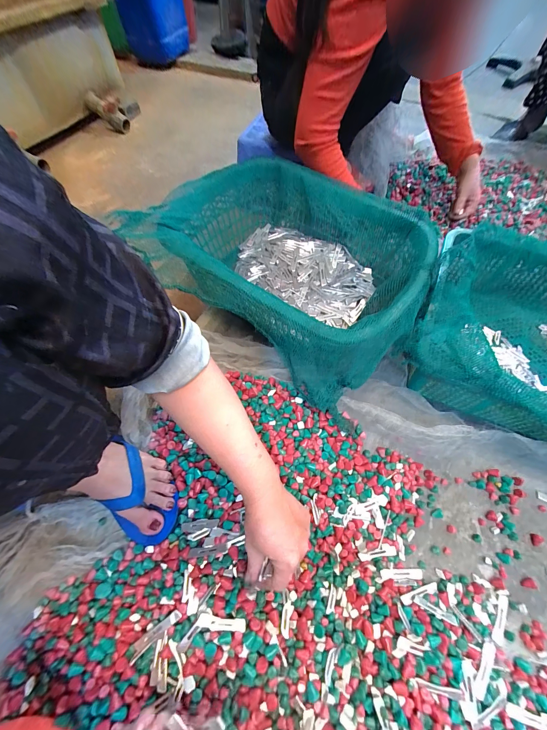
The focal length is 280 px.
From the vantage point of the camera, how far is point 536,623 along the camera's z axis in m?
0.360

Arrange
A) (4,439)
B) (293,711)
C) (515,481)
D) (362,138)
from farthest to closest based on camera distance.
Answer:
(362,138) → (515,481) → (293,711) → (4,439)

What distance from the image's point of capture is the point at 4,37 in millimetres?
1086

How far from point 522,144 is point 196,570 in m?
1.592

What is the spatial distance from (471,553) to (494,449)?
0.571 ft

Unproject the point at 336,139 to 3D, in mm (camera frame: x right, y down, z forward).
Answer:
(137, -485, 638)

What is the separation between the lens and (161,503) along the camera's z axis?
411mm

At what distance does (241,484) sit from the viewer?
1.024ft

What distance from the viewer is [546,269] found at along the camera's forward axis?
593 millimetres

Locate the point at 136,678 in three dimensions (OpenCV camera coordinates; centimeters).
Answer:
(-16.9, 38.7, 32.8)

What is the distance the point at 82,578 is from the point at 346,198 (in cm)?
79.7

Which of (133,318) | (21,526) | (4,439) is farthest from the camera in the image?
(21,526)

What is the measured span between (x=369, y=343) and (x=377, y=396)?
0.142 meters

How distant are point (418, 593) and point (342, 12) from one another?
962mm

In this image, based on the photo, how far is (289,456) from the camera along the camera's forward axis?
1.474ft

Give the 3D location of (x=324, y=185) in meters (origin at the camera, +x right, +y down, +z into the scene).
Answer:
(0.106, -0.371, 0.609)

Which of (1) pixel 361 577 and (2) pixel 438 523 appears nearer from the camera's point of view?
(1) pixel 361 577

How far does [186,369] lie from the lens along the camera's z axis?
29.7 centimetres

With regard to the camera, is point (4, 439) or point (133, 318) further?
point (133, 318)

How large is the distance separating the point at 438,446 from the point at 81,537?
0.582 metres

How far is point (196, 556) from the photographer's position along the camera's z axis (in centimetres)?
37.4

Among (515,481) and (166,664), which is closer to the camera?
(166,664)

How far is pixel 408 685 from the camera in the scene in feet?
0.991
